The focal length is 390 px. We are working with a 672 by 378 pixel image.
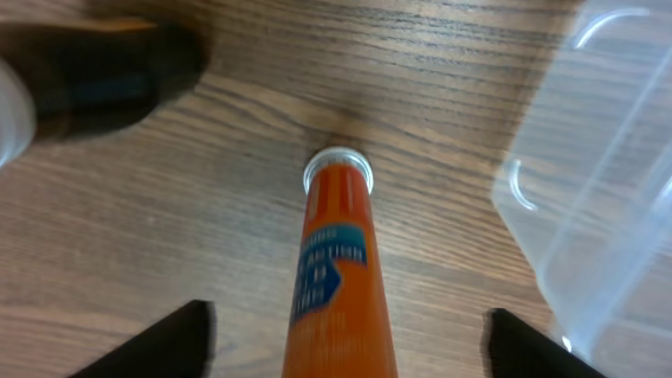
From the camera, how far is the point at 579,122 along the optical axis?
177mm

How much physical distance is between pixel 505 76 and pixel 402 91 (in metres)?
0.046

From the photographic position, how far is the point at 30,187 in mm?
200

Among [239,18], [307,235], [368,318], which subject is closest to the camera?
[368,318]

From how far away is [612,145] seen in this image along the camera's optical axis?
18.1 centimetres

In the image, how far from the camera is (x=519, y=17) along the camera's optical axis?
6.24 inches

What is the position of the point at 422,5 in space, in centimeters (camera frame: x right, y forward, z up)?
(3.6, 15.8, 7.6)

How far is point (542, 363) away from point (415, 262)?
0.146 metres

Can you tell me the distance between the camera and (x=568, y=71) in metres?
0.167

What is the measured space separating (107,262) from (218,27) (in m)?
0.146

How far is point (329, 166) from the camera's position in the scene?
17.5cm

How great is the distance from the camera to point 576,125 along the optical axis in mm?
178

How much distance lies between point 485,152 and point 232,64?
12.5 centimetres

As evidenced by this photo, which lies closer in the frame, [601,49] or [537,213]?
[601,49]

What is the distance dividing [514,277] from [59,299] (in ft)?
0.878

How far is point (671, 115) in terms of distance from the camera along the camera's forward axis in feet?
0.571

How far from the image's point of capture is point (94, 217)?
0.678 ft

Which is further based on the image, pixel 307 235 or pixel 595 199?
pixel 595 199

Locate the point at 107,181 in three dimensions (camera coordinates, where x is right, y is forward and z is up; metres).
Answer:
(-0.116, 0.197, 0.004)

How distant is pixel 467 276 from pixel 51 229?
231 mm

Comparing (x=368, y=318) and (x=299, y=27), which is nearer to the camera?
(x=368, y=318)

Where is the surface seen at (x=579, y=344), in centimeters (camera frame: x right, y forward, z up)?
(15.5, 23.9, -9.9)

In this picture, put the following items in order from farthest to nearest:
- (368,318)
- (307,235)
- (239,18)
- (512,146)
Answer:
(512,146)
(239,18)
(307,235)
(368,318)
